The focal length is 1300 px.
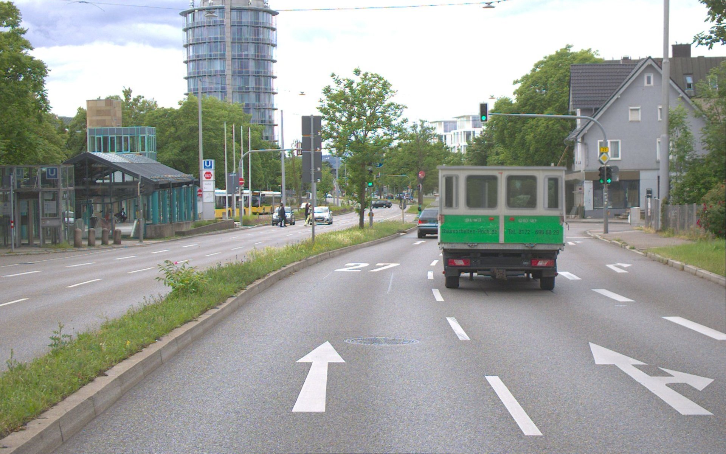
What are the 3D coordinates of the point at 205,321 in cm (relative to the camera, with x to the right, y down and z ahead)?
(-181, 115, 1514)

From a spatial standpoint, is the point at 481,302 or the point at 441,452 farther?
the point at 481,302

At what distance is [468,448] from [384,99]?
50.9 m

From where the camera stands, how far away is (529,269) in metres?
22.2

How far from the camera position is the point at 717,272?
2658 centimetres

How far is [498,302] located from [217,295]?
495 cm

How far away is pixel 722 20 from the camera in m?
24.4

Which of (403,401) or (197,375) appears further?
(197,375)

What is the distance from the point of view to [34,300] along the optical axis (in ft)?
72.5

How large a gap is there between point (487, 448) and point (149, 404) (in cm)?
293

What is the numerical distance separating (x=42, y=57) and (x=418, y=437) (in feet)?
168

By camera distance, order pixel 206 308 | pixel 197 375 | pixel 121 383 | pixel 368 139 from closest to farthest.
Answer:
pixel 121 383 < pixel 197 375 < pixel 206 308 < pixel 368 139

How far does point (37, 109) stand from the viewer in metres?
66.5

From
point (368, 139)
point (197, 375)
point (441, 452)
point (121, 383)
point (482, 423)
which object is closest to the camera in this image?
point (441, 452)

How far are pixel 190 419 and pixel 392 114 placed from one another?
4918 centimetres

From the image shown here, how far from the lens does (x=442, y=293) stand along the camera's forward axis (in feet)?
73.5

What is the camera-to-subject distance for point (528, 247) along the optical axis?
2187 cm

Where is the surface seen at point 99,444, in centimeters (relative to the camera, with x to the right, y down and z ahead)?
(-167, 141, 830)

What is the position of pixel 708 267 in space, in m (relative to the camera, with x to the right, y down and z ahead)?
(7.48, 0.96, 27.86)

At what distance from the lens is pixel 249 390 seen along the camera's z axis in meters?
10.7

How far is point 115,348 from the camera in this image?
11.4m

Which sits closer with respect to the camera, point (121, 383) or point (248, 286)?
point (121, 383)

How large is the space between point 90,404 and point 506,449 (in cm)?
286
